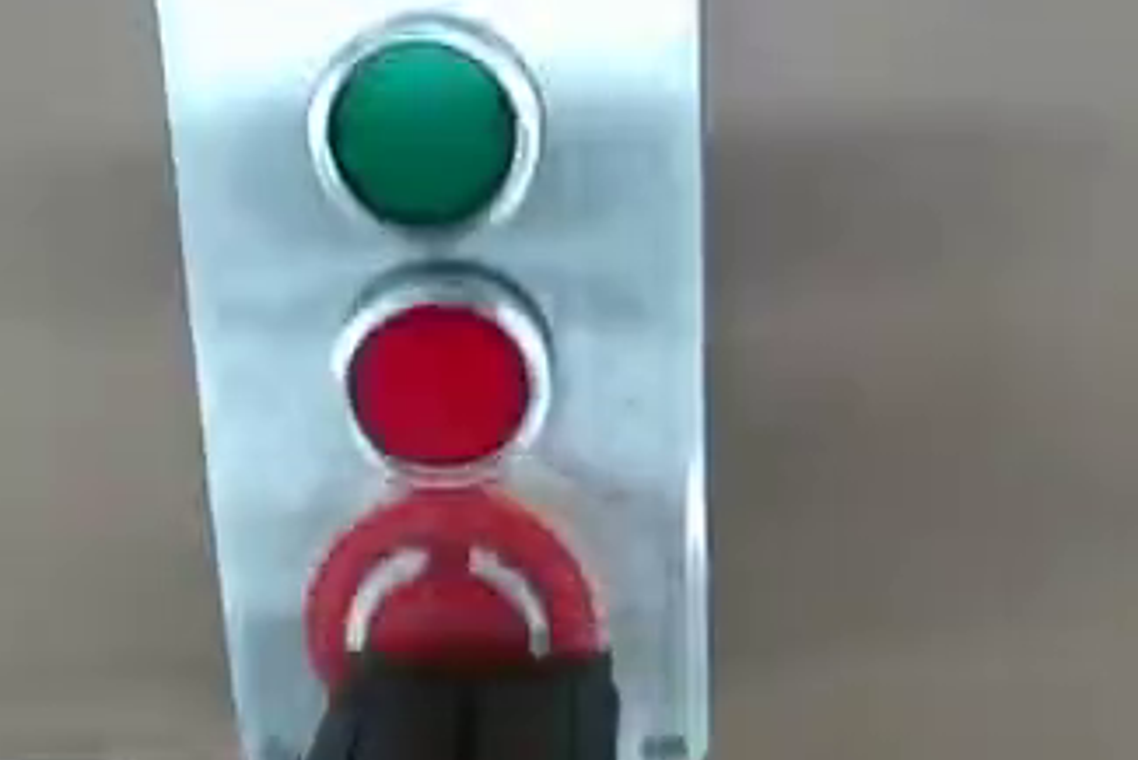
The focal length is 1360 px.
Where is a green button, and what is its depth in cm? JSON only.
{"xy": [425, 131], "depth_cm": 17.0}
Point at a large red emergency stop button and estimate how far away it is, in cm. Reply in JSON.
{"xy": [449, 576], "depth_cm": 17.3}
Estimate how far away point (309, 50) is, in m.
0.17
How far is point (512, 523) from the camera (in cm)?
17.8
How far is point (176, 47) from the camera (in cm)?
17.6
